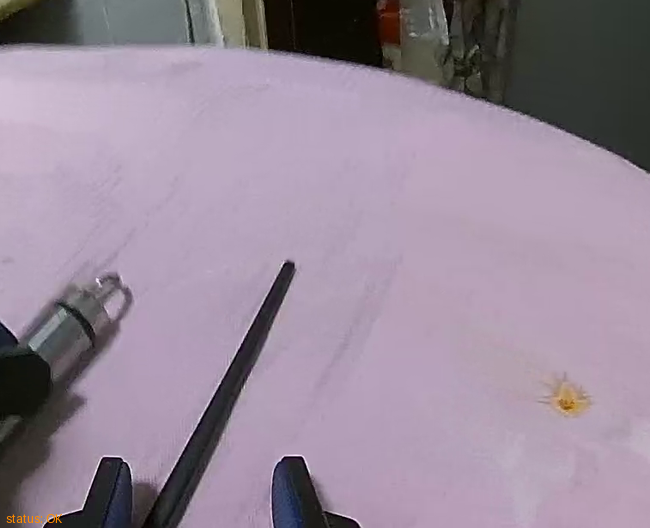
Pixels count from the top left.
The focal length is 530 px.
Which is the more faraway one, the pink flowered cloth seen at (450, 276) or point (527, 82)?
point (527, 82)
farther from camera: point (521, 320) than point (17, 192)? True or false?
false
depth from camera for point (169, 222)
7.4 inches
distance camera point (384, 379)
5.8 inches
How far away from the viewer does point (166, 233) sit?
7.3 inches
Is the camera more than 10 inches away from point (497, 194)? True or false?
false
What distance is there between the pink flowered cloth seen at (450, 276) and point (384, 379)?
1.9 inches
